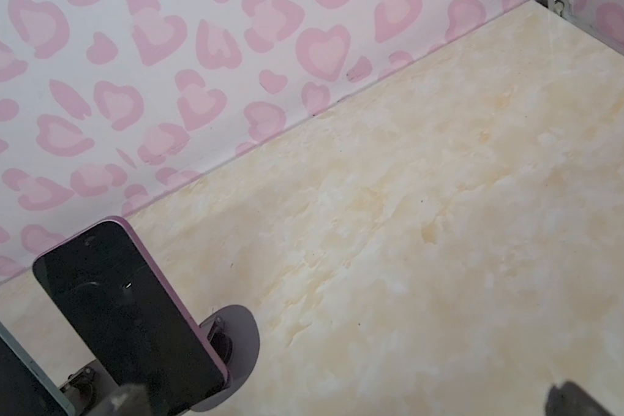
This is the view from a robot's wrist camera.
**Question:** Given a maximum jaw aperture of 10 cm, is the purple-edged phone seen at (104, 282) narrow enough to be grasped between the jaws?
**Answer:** Yes

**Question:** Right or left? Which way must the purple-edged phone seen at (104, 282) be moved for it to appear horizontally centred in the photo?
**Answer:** Right

